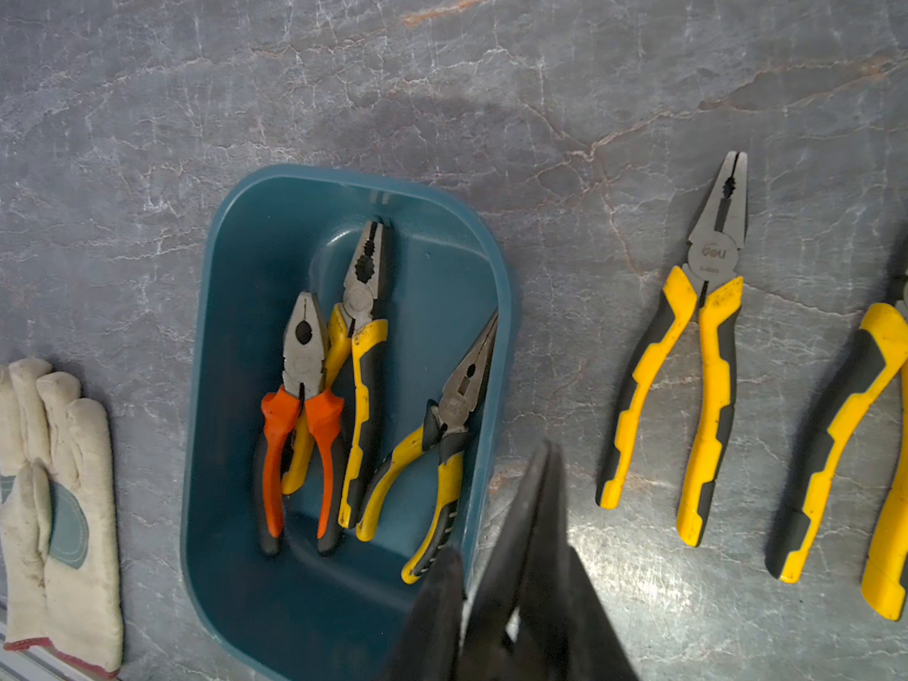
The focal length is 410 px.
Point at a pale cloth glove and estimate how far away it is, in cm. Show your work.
Pixel: (50, 426)
Edge pixels: (37, 359), (70, 661)
Size in pixels = sqrt((70 - 37)^2 + (661 - 359)^2) = 304 px
Physical size ≈ 24.9 cm
Distance = focal length * physical size / size in pixels = 410 * 24.9 / 304 = 33.6 cm
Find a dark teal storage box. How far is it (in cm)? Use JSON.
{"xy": [306, 614], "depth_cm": 25.3}
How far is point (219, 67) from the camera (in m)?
0.279
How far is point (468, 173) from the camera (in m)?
0.235
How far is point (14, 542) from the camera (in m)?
0.353
